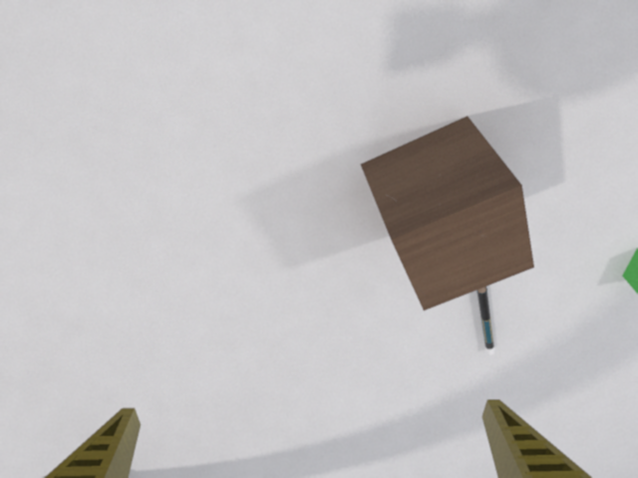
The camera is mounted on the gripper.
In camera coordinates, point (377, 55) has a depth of 225 millimeters.
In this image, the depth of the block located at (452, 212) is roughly 217 millimeters.
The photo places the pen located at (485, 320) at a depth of 376 millimeters.
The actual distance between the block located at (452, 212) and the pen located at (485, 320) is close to 189 millimeters.
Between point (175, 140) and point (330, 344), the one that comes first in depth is point (175, 140).
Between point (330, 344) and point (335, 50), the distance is 228 millimeters.
